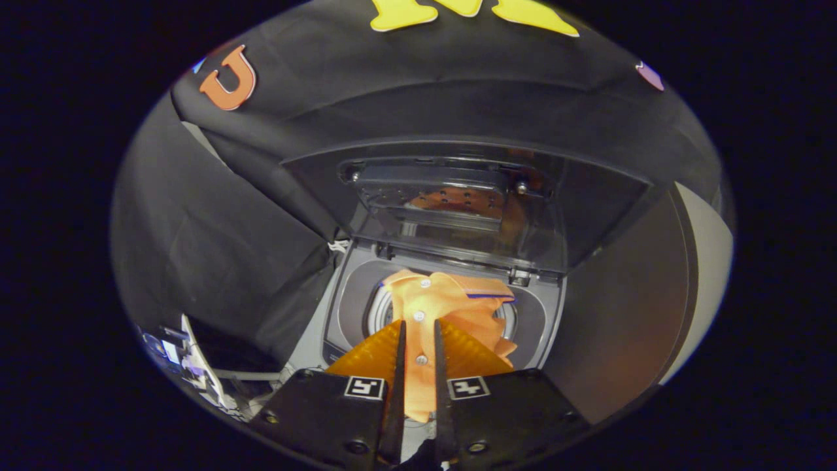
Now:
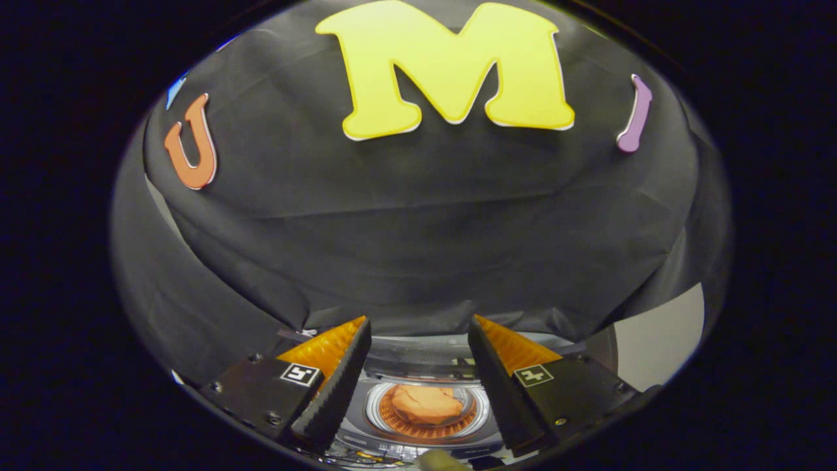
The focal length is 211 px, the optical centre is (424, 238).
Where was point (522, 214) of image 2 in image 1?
[555, 101]
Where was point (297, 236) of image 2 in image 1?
[330, 126]
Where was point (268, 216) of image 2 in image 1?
[303, 111]
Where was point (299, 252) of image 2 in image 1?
[332, 143]
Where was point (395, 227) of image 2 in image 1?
[427, 104]
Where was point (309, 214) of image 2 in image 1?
[343, 100]
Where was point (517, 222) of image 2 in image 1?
[551, 108]
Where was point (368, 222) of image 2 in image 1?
[400, 100]
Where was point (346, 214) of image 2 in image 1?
[378, 95]
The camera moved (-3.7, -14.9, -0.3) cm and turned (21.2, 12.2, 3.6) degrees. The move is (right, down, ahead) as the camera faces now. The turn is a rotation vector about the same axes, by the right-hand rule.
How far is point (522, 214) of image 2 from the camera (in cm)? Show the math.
Same point in image 1: (555, 101)
Lens distortion: too large to triangulate
Depth ≈ 42.5 cm
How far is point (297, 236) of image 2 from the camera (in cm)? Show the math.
Same point in image 1: (330, 126)
Lens distortion: too large to triangulate
Depth ≈ 48.1 cm
